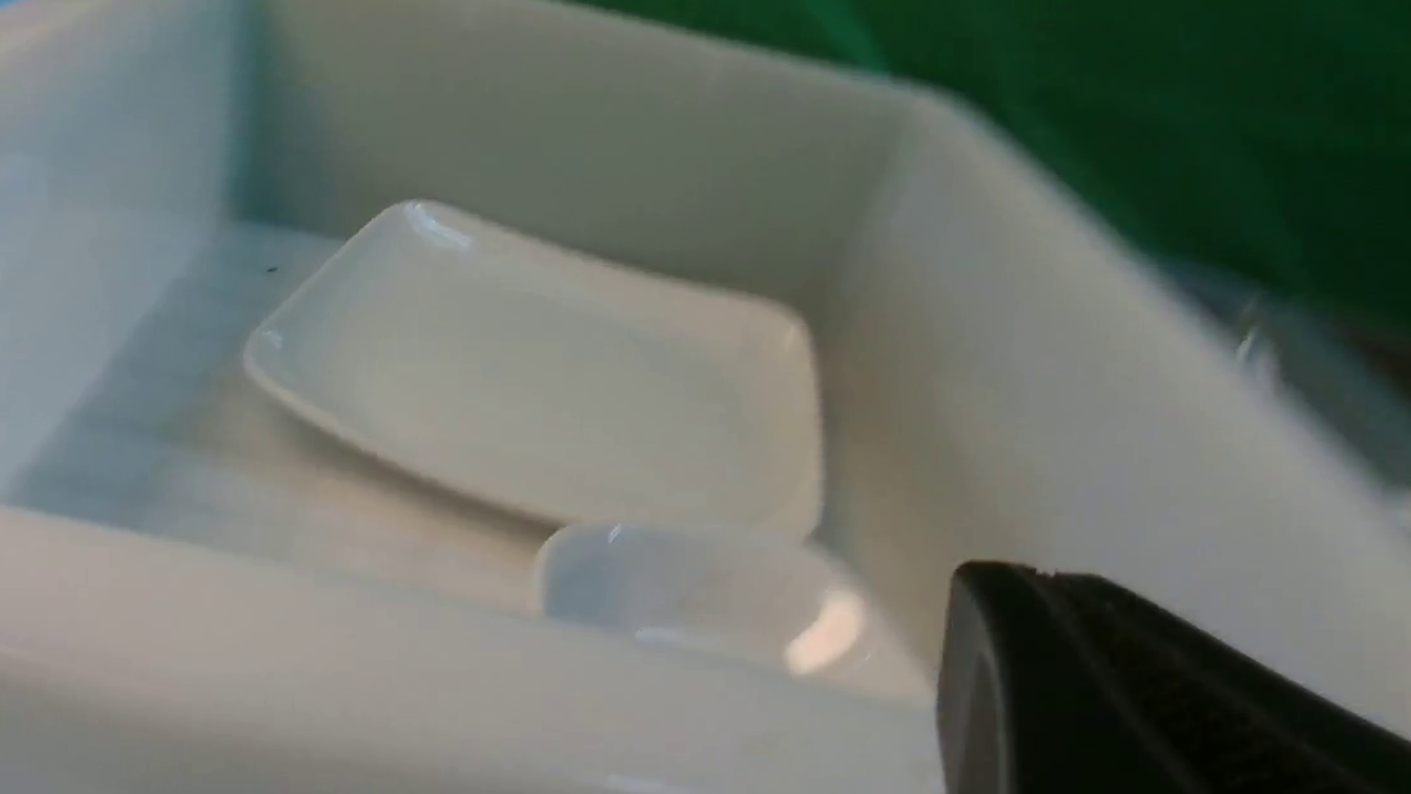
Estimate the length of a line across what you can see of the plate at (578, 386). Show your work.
Real size ≈ 23.6 cm
Opposite edges: (287, 301), (821, 459)
Size in the image = sqrt((821 - 287)^2 + (459 - 301)^2) = 557 px
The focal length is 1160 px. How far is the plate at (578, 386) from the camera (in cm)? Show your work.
Distance from the camera = focal length * real size / size in the image = 1160 * 23.6 / 557 = 49.1 cm
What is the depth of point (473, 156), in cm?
60.1
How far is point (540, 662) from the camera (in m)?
0.161
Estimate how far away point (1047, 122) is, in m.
0.634
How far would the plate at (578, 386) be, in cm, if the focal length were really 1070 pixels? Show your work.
Distance from the camera = focal length * real size / size in the image = 1070 * 23.6 / 557 = 45.3 cm
